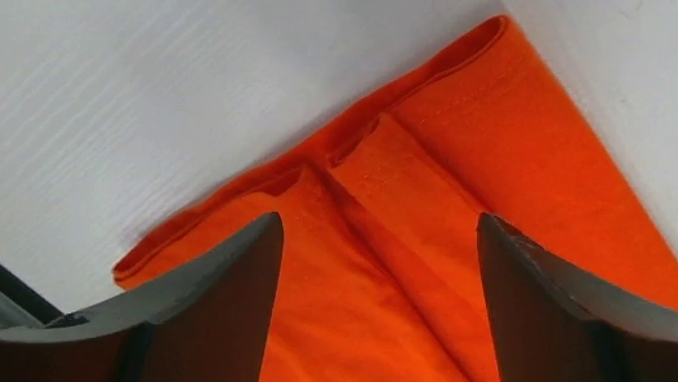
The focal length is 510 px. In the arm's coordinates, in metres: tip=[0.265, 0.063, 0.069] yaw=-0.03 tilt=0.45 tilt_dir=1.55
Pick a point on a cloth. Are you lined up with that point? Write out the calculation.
Cloth: at (378, 374)
Going straight down, the gripper lands at: (375, 155)
Error right in the image ≈ 0.001 m
Error up in the image ≈ -0.120 m
Image right, in the arm's axes = (cos(yaw), sin(yaw)) = (cos(-0.03), sin(-0.03)) = (1.000, -0.030)
Image up, in the arm's axes = (-sin(yaw), cos(yaw)) = (0.030, 1.000)
Move = error right × image right + error up × image up = 0.001 × (1.000, -0.030) + (-0.120) × (0.030, 1.000) = (-0.003, -0.120) m
Target = tip + move = (0.265, 0.063) + (-0.003, -0.120) = (0.262, -0.057) m
Length of the move = √((-0.003)² + (-0.120)²) = 0.120 m
Lined up (within 0.02 m)? 0.120 ≥ 0.02, so no
